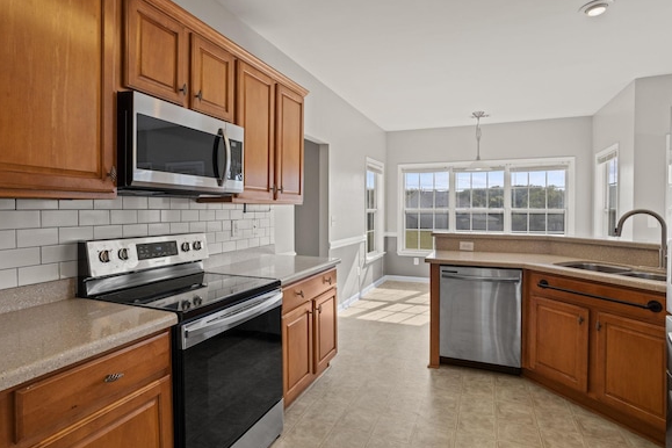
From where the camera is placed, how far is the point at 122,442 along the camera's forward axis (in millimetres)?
1368

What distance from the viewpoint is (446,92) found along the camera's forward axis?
461cm

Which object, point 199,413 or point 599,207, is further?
point 599,207

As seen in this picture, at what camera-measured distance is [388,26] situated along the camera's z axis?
293cm

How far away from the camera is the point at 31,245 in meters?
1.66

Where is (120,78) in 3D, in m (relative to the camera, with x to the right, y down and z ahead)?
(-0.92, -0.62, 1.67)

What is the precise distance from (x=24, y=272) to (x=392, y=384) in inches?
94.2

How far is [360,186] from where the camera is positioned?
222 inches

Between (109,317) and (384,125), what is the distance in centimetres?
562

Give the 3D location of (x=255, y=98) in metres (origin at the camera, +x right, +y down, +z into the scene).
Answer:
(-0.54, -0.84, 2.60)

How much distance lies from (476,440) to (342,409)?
32.9 inches

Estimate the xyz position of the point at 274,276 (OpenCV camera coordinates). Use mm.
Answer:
(-363, 311, 2324)

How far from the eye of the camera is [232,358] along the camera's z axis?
1.86 m

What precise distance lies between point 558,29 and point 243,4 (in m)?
2.40

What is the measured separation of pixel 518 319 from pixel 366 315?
2125mm

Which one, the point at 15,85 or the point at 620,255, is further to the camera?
the point at 620,255

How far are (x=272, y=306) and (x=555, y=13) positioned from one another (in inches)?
110

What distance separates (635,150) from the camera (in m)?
4.09

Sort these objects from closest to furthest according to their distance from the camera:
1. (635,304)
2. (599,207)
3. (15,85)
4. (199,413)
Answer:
(15,85) < (199,413) < (635,304) < (599,207)

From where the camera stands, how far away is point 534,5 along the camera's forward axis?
263 centimetres

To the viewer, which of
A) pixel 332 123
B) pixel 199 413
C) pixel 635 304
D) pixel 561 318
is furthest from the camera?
pixel 332 123

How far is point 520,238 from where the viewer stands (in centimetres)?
363

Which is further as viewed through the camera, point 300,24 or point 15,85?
point 300,24
